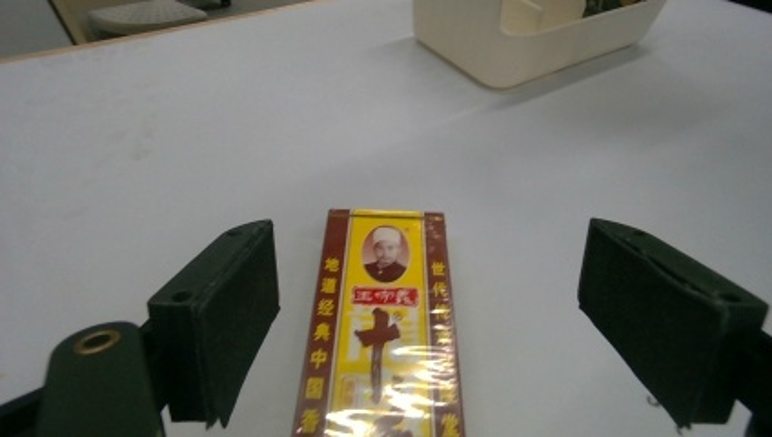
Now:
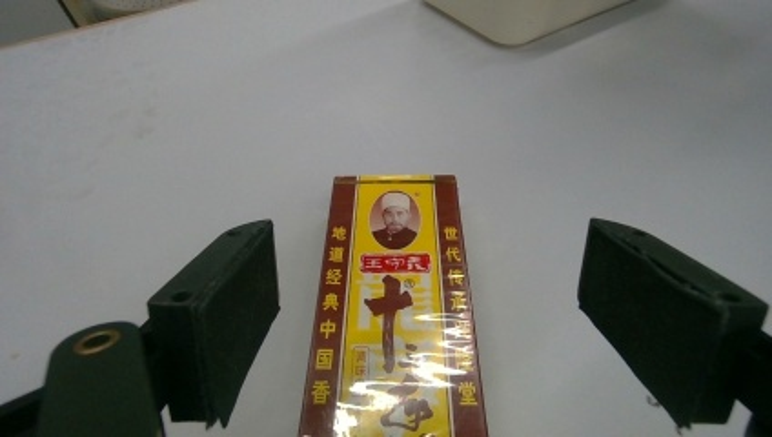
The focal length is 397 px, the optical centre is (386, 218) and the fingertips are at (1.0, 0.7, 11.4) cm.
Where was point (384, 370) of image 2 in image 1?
[371, 401]
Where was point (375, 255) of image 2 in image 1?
[366, 288]
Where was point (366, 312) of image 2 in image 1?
[356, 343]
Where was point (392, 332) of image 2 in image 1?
[380, 363]
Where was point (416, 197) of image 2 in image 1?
[406, 232]
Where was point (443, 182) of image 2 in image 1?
[432, 219]
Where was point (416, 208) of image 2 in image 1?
[405, 243]
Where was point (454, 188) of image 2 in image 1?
[442, 225]
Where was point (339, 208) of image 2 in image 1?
[333, 240]
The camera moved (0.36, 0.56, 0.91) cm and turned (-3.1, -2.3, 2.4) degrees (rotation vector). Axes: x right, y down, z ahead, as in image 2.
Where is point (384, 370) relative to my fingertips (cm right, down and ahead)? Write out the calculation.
In image 1: (371, 401)
Lens distortion: small
Corrected for the turn = (371, 401) rotated by (3.1, 2.3, -2.4) degrees = (394, 376)
Shift in x = 394 - 384 = 10 px
Pixels from centre = 394 - 386 = 8 px
Depth = (focal length * move right - pixels from centre * move ahead) / shift = (397 * 0.36 - 8 * 0.91) / 10 = (142.92 - 7.28) / 10 = 135.64 / 10 = 13.6 cm
Right of the camera = (x - centre x) * depth / focal length = (384 - 386) * 13.6 / 397 = -0.1 cm
Down from the camera = (y - centre y) * depth / focal length = (370 - 218) * 13.6 / 397 = 5.2 cm
From the fingertips = (right, down, depth) - fingertips = (-0.1, 5.2, 13.6) - (1.0, 0.7, 11.4) = (-1.1, 4.5, 2.2) cm
Between the fingers? no
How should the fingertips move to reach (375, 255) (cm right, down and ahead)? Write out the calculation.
In image 1: (366, 288)
Lens distortion: small
Corrected for the turn = (366, 288) rotated by (3.1, 2.3, -2.4) degrees = (385, 266)
Shift in y = 266 - 255 = 11 px
Pixels from centre = 266 - 218 = 48 px
Depth = (focal length * move down - pixels from centre * move ahead) / shift = (397 * 0.56 - 48 * 0.91) / 11 = (222.32 - 43.68) / 11 = 178.64 / 11 = 16.2 cm
Right of the camera = (x - centre x) * depth / focal length = (375 - 386) * 16.2 / 397 = -0.4 cm
Down from the camera = (y - centre y) * depth / focal length = (255 - 218) * 16.2 / 397 = 1.5 cm
From the fingertips = (right, down, depth) - fingertips = (-0.4, 1.5, 16.2) - (1.0, 0.7, 11.4) = (-1.4, 0.8, 4.8) cm
Between the fingers? no
